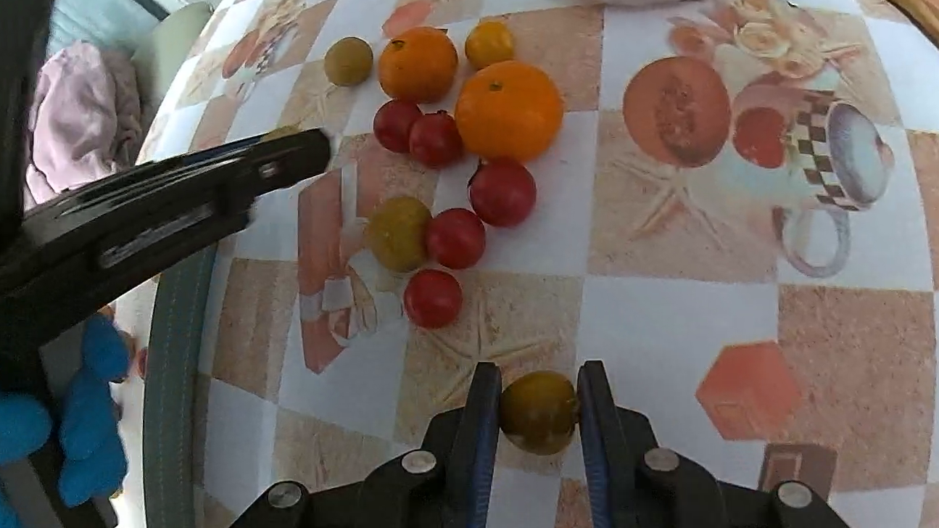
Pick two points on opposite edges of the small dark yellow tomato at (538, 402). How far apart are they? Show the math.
Actual size ~ 2.3 cm
Endpoints: (538, 370), (538, 455)
Size in pixels = 455 - 370 = 85 px
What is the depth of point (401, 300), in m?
0.165
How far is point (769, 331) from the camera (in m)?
0.125
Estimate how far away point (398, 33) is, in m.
0.218
